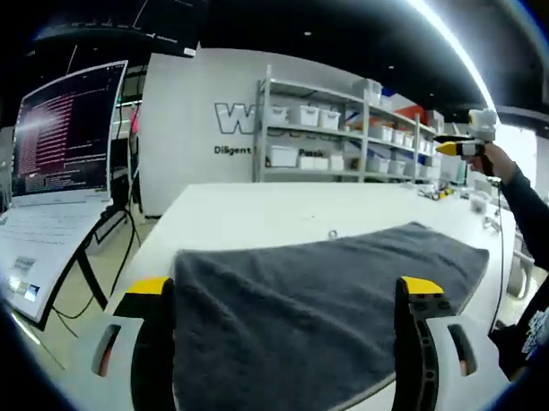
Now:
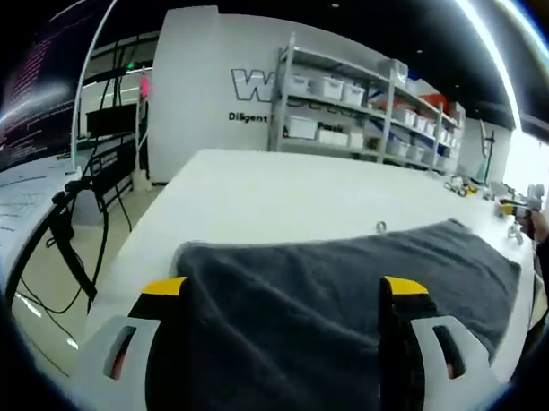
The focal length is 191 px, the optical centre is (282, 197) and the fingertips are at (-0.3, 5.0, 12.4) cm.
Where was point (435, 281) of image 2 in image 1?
[373, 271]
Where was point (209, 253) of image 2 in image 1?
[197, 257]
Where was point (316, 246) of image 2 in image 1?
[273, 250]
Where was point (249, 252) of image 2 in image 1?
[227, 256]
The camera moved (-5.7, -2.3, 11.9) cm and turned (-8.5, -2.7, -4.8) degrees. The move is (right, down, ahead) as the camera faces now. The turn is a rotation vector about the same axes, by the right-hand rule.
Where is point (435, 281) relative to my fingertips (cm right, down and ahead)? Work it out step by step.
In image 1: (373, 271)
Lens distortion: too large to triangulate
Estimated depth ≈ 19.8 cm
Right of the camera ≈ 23.4 cm
Down from the camera ≈ 13.0 cm
Offset = (right, down, depth) - fingertips = (23.4, 13.0, 19.8) - (-0.3, 5.0, 12.4) = (23.7, 8.0, 7.4) cm
Between the fingers? no
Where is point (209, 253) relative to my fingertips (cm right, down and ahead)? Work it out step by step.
In image 1: (197, 257)
Lens distortion: too large to triangulate
Estimated depth ≈ 22.2 cm
Right of the camera ≈ -9.3 cm
Down from the camera ≈ 7.1 cm
Offset = (right, down, depth) - fingertips = (-9.3, 7.1, 22.2) - (-0.3, 5.0, 12.4) = (-9.0, 2.1, 9.8) cm
Between the fingers? no
